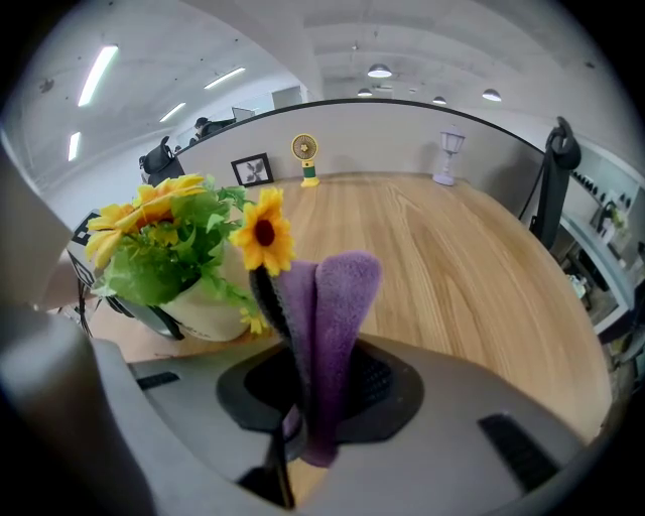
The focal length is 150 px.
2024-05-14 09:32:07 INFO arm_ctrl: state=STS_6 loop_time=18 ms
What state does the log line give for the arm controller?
STS_6
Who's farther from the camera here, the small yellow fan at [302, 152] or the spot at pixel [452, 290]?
The small yellow fan at [302, 152].
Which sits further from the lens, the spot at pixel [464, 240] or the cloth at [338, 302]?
The spot at pixel [464, 240].
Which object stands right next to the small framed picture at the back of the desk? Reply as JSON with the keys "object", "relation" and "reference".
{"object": "small yellow fan", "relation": "next to", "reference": "framed picture"}
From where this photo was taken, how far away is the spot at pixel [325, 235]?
25.2 centimetres.
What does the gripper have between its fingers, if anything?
The gripper appears to be holding a soft purple cloth.
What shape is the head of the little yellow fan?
The head of the little yellow fan is round.
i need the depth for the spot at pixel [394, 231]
24.2 centimetres.
